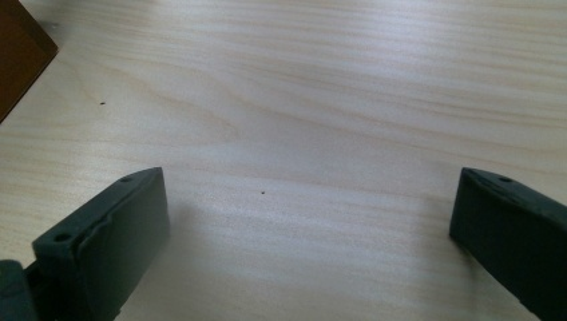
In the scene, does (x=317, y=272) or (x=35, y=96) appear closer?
(x=317, y=272)

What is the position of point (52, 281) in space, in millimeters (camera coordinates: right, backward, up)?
(-41, -51, -22)

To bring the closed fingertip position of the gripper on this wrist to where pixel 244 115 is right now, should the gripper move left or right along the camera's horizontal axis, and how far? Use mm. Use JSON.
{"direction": "left", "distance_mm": 24}

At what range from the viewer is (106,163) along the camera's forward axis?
0.107 m

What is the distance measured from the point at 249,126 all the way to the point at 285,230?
0.043m

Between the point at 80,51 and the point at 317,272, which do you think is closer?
the point at 317,272

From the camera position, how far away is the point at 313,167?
0.107 meters

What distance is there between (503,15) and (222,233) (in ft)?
0.558

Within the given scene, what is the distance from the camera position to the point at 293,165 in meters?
0.108

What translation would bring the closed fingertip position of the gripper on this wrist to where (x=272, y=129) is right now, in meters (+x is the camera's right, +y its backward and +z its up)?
(-0.013, -0.002, 0.019)

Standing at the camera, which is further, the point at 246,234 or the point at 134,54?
the point at 134,54

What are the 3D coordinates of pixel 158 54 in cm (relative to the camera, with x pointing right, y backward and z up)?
(-5.7, -13.2, 4.8)

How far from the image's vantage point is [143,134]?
0.113 meters

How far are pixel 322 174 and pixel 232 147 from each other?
36 mm

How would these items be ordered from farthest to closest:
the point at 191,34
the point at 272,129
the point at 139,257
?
the point at 191,34
the point at 272,129
the point at 139,257

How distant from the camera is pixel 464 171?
7.9cm

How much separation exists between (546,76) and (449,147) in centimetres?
6.3

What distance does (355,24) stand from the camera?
0.463 feet

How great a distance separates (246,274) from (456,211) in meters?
0.065

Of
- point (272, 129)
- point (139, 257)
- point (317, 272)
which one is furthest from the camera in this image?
point (272, 129)

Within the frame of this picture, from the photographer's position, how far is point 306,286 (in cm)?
8.9

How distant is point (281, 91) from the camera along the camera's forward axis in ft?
0.403

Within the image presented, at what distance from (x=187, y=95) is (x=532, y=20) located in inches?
6.70

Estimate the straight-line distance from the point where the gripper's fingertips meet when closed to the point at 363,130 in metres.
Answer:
0.029

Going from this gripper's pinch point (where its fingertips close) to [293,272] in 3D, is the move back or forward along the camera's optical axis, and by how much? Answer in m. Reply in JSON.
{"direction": "back", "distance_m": 0.021}

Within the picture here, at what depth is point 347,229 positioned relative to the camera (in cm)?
9.7

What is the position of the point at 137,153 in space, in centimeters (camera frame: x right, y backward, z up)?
(-5.5, -10.9, 0.3)
